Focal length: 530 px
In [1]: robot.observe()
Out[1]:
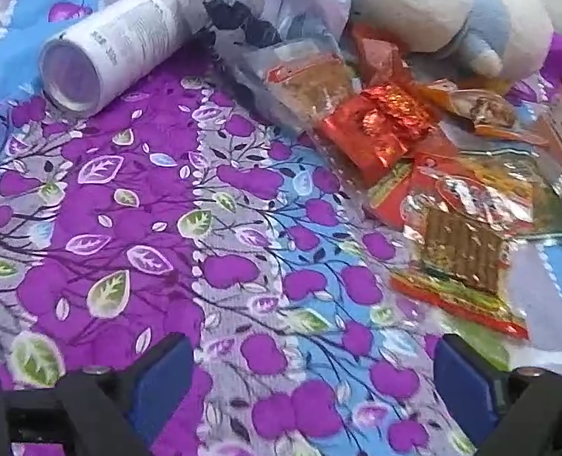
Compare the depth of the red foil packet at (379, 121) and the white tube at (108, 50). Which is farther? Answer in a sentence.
The red foil packet is more distant.
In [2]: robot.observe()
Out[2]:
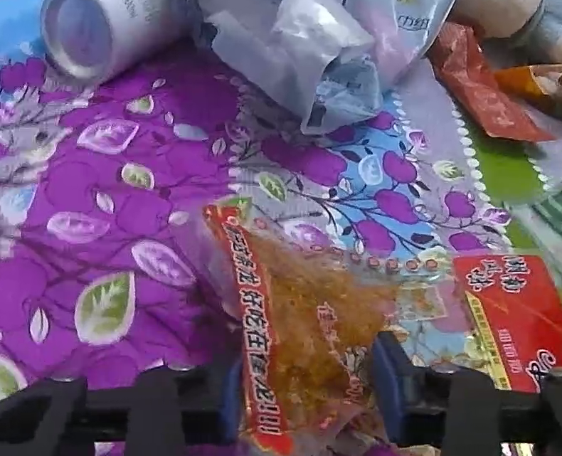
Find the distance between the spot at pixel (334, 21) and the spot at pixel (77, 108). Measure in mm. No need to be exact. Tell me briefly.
Roughly 124 mm in a straight line.
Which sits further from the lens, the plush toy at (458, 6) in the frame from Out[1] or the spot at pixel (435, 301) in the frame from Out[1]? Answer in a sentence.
It would be the plush toy at (458, 6) in the frame from Out[1].
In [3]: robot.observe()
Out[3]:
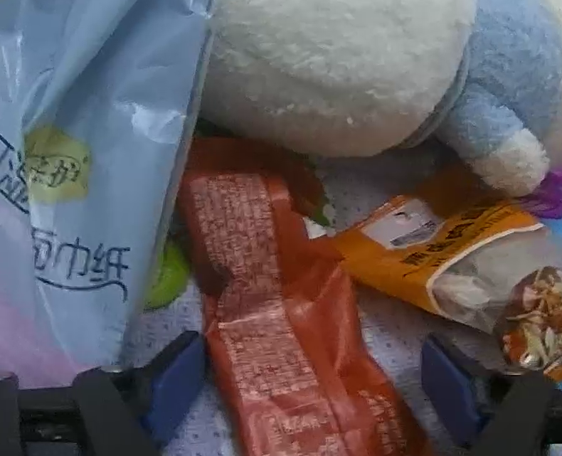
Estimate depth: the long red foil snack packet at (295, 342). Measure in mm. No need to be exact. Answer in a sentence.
I'd say 147 mm.
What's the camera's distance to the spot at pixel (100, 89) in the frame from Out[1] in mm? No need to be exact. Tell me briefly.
Somewhere near 302 mm.
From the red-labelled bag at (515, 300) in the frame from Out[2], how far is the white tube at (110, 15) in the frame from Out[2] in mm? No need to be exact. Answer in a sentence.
My estimate is 221 mm.
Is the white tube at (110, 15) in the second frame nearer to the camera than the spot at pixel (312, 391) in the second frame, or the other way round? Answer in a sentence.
The spot at pixel (312, 391) in the second frame is in front.
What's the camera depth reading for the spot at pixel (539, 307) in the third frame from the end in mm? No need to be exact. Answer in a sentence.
The depth is 311 mm.
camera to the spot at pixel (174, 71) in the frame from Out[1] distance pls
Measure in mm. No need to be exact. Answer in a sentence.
It's roughly 373 mm from the lens.
